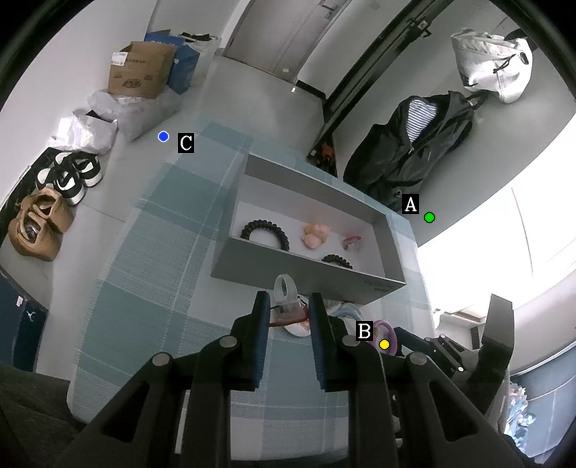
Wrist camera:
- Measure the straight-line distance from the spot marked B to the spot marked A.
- About 41.9 cm.
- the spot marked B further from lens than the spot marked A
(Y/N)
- N.
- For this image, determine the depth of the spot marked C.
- About 76.1 cm.
